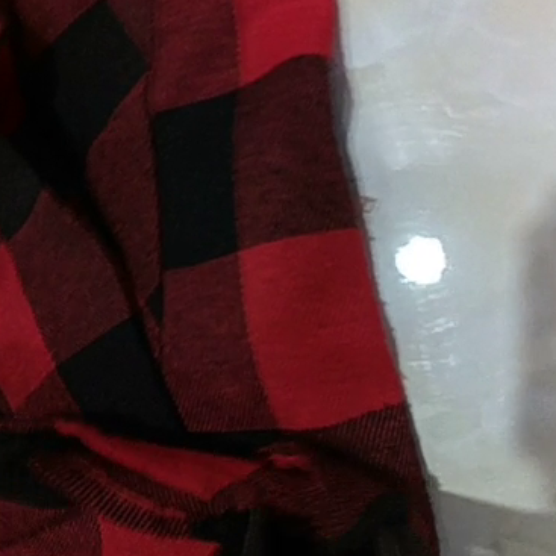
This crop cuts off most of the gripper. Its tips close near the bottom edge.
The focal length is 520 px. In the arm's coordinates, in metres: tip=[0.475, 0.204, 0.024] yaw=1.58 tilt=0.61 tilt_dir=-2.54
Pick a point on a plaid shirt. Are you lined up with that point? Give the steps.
Plaid shirt: pixel (134, 418)
Going straight down, the gripper lands at: (319, 531)
Error right in the picture ≈ -0.046 m
Error up in the picture ≈ 0.018 m
Picture right, in the arm's axes = (cos(yaw), sin(yaw)) = (cos(1.58), sin(1.58)) = (-0.009, 1.000)
Picture up, in the arm's axes = (-sin(yaw), cos(yaw)) = (-1.000, -0.009)
Move = error right × picture right + error up × picture up = -0.046 × (-0.009, 1.000) + 0.018 × (-1.000, -0.009) = (-0.018, -0.046) m
New position = tip + move = (0.475, 0.204) + (-0.018, -0.046) = (0.457, 0.158) m
Length of the move = √((-0.018)² + (-0.046)²) = 0.049 m
Lined up (within 0.02 m)? 0.049 ≥ 0.02, so no
